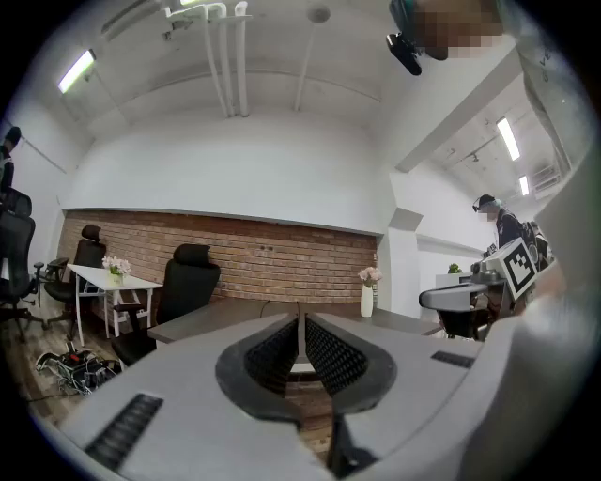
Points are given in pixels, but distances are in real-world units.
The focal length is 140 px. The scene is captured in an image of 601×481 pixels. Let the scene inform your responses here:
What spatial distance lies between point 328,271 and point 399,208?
2.978 feet

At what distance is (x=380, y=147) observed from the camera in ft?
5.07

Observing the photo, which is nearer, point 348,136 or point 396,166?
point 396,166

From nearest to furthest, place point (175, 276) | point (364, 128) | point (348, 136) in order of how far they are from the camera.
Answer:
1. point (175, 276)
2. point (348, 136)
3. point (364, 128)

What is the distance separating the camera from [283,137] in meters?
1.40

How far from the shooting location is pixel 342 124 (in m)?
1.67

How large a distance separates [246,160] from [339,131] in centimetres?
129.2

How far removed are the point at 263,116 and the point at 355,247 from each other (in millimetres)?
1965

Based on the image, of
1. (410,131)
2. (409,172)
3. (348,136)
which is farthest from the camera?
(348,136)

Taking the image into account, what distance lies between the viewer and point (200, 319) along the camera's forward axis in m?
0.51

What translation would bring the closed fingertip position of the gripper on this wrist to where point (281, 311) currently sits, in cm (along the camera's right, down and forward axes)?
(-14.7, 40.4, 73.4)

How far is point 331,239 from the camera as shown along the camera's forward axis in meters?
1.36

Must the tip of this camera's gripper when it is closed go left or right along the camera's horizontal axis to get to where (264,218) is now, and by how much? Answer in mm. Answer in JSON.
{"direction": "left", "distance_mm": 336}

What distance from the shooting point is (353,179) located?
1.42 meters

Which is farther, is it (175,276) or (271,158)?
(271,158)

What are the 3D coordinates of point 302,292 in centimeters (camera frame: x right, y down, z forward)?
(-0.1, 46.0, 119.3)

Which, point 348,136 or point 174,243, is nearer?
point 174,243

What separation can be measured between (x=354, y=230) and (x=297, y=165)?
33.70 inches

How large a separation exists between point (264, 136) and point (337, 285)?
5.782 ft

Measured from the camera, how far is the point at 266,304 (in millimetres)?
972

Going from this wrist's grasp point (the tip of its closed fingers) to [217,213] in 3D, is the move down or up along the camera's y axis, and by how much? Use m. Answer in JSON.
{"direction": "up", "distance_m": 0.279}

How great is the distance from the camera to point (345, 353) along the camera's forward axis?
62 mm

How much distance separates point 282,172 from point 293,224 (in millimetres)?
524

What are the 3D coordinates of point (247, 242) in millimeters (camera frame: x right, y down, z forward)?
(-492, 25, 1209)

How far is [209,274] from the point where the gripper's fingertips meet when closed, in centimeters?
114.0

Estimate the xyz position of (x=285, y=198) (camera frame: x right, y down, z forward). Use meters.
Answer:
(-0.150, -0.367, 1.220)

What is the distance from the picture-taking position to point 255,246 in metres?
1.21
